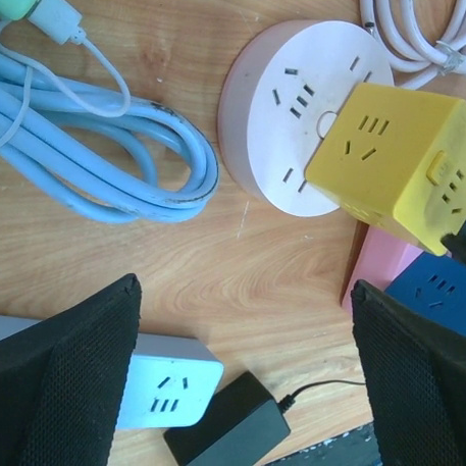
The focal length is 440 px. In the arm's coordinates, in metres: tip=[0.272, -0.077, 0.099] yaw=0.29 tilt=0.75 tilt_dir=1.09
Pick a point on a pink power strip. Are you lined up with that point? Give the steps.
Pink power strip: at (386, 254)
Spot straight below the gripper: (174, 226)
Error right in the image ≈ 0.149 m
Error up in the image ≈ -0.049 m
Image right, in the arm's axes = (cos(yaw), sin(yaw)) = (cos(0.29), sin(0.29)) = (0.958, 0.286)
Image up, in the arm's axes = (-sin(yaw), cos(yaw)) = (-0.286, 0.958)
Move = error right × image right + error up × image up = 0.149 × (0.958, 0.286) + (-0.049) × (-0.286, 0.958) = (0.157, -0.004) m
Target = tip + move = (0.272, -0.077) + (0.157, -0.004) = (0.429, -0.081) m
Distance to move = √(0.157² + (-0.004)²) = 0.157 m
Lined up (within 0.02 m)? 0.157 ≥ 0.02, so no
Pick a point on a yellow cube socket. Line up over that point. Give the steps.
Yellow cube socket: at (405, 160)
Spot straight below the gripper: (174, 226)
Error right in the image ≈ 0.086 m
Error up in the image ≈ 0.031 m
Image right, in the arm's axes = (cos(yaw), sin(yaw)) = (cos(0.29), sin(0.29)) = (0.958, 0.286)
Image up, in the arm's axes = (-sin(yaw), cos(yaw)) = (-0.286, 0.958)
Move = error right × image right + error up × image up = 0.086 × (0.958, 0.286) + 0.031 × (-0.286, 0.958) = (0.074, 0.054) m
Target = tip + move = (0.272, -0.077) + (0.074, 0.054) = (0.346, -0.023) m
Distance to move = √(0.074² + 0.054²) = 0.092 m
Lined up already (within 0.02 m)? 0.092 ≥ 0.02, so no
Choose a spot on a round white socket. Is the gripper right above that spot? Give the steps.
Round white socket: at (303, 63)
Spot straight below the gripper: (174, 226)
Error right in the image ≈ 0.068 m
Error up in the image ≈ 0.068 m
Image right, in the arm's axes = (cos(yaw), sin(yaw)) = (cos(0.29), sin(0.29)) = (0.958, 0.286)
Image up, in the arm's axes = (-sin(yaw), cos(yaw)) = (-0.286, 0.958)
Move = error right × image right + error up × image up = 0.068 × (0.958, 0.286) + 0.068 × (-0.286, 0.958) = (0.046, 0.085) m
Target = tip + move = (0.272, -0.077) + (0.046, 0.085) = (0.318, 0.008) m
Distance to move = √(0.046² + 0.085²) = 0.097 m
Lined up (within 0.02 m)? 0.097 ≥ 0.02, so no
